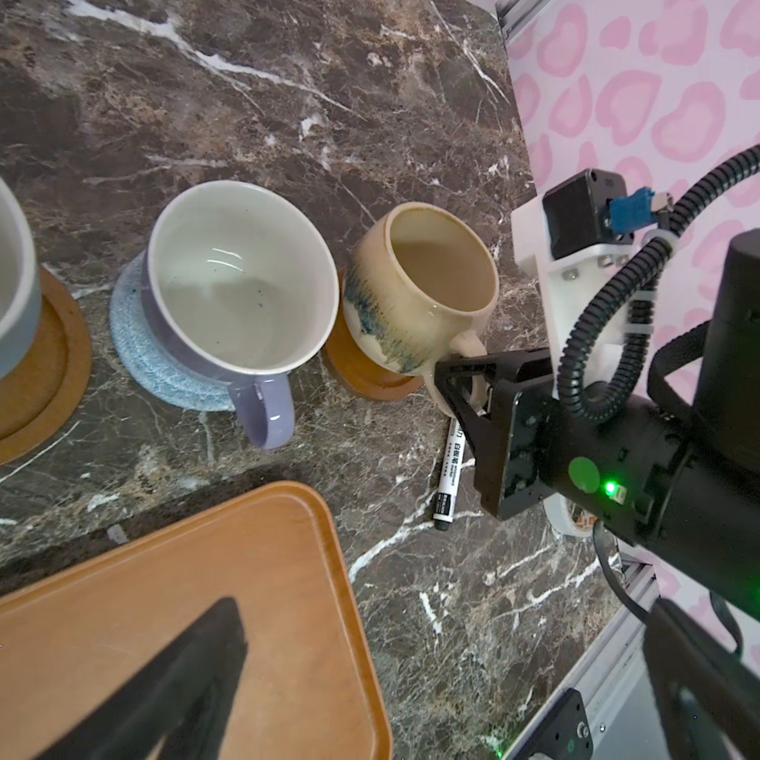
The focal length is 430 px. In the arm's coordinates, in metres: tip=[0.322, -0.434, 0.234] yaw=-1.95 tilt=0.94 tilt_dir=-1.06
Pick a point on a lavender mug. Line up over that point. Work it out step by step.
Lavender mug: pixel (235, 289)
Spot straight below the gripper: (204, 530)
Error right in the image: about 0.002 m
Error up in the image: about 0.141 m
Image right, in the arm's axes = (cos(yaw), sin(yaw)) = (cos(-1.95), sin(-1.95)) = (-0.370, -0.929)
Image up, in the arm's axes = (-sin(yaw), cos(yaw)) = (0.929, -0.370)
Move = error right * image right + error up * image up = 0.002 * (-0.370, -0.929) + 0.141 * (0.929, -0.370) = (0.130, -0.054) m
Target = tip + move = (0.322, -0.434) + (0.130, -0.054) = (0.452, -0.488) m
Distance to move = sqrt(0.130^2 + (-0.054)^2) = 0.141 m
Lined up before moving (within 0.02 m)? 0.141 >= 0.02, so no
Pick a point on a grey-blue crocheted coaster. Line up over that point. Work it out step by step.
Grey-blue crocheted coaster: pixel (144, 375)
Spot straight below the gripper: (204, 530)
Error right in the image: about -0.040 m
Error up in the image: about 0.082 m
Image right, in the arm's axes = (cos(yaw), sin(yaw)) = (cos(-1.95), sin(-1.95)) = (-0.370, -0.929)
Image up, in the arm's axes = (-sin(yaw), cos(yaw)) = (0.929, -0.370)
Move = error right * image right + error up * image up = -0.040 * (-0.370, -0.929) + 0.082 * (0.929, -0.370) = (0.091, 0.007) m
Target = tip + move = (0.322, -0.434) + (0.091, 0.007) = (0.413, -0.427) m
Distance to move = sqrt(0.091^2 + 0.007^2) = 0.091 m
Lined up before moving (within 0.02 m)? 0.091 >= 0.02, so no
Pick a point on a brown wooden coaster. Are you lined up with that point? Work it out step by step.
Brown wooden coaster: pixel (358, 382)
Spot straight below the gripper: (204, 530)
Error right in the image: about 0.094 m
Error up in the image: about 0.094 m
Image right, in the arm's axes = (cos(yaw), sin(yaw)) = (cos(-1.95), sin(-1.95)) = (-0.370, -0.929)
Image up, in the arm's axes = (-sin(yaw), cos(yaw)) = (0.929, -0.370)
Move = error right * image right + error up * image up = 0.094 * (-0.370, -0.929) + 0.094 * (0.929, -0.370) = (0.053, -0.122) m
Target = tip + move = (0.322, -0.434) + (0.053, -0.122) = (0.375, -0.556) m
Distance to move = sqrt(0.053^2 + (-0.122)^2) = 0.133 m
Lined up (within 0.02 m)? 0.133 >= 0.02, so no
